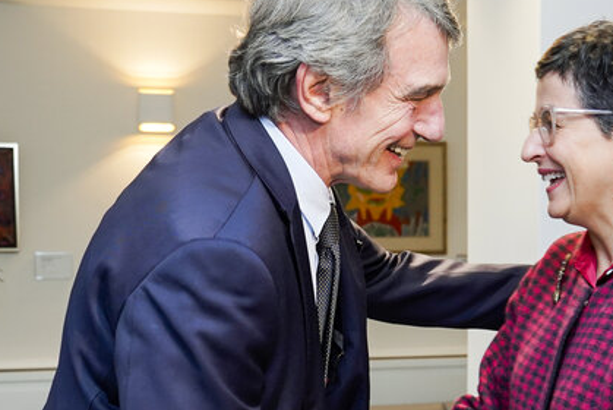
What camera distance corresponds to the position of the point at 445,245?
5.55 m

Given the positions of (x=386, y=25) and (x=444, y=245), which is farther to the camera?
(x=444, y=245)

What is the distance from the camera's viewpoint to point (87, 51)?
17.2 ft

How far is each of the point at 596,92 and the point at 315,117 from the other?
1.41 feet

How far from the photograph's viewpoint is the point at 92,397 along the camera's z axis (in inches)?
48.2

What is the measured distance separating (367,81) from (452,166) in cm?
436

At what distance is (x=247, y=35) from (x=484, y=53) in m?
1.31

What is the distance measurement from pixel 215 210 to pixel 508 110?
1.41 meters

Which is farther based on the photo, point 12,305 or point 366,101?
point 12,305

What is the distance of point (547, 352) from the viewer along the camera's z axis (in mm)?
1477

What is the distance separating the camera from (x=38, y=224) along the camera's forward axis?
16.8 feet

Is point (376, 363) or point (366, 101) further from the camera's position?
point (376, 363)

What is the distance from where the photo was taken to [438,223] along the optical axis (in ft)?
18.2

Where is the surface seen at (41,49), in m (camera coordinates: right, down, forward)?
(-1.34, -0.79, 5.17)

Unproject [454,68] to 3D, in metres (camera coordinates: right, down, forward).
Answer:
(0.84, -0.78, 5.58)

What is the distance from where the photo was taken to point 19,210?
509 centimetres

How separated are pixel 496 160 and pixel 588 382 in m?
1.15

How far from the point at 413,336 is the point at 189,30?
207cm

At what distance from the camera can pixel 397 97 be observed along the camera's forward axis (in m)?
1.33

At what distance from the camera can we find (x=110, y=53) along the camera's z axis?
5.25m

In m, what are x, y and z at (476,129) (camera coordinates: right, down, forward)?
(0.45, -0.20, 2.57)
